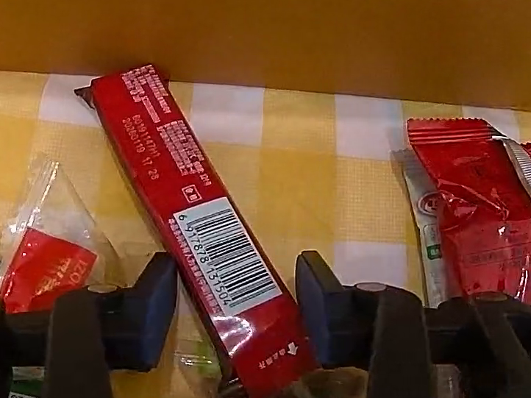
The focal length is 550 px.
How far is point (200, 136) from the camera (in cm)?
19.6
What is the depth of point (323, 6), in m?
0.16
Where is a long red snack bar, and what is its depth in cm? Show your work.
Pixel: (249, 315)
Endpoints: (166, 248), (236, 210)
Apparent size = √((236 - 166)² + (248 - 210)²) = 80 px
Actual size ≈ 2.3 cm
Depth = focal length · actual size / apparent size = 550 · 2.3 / 80 = 15.8 cm
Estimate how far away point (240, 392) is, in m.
0.14
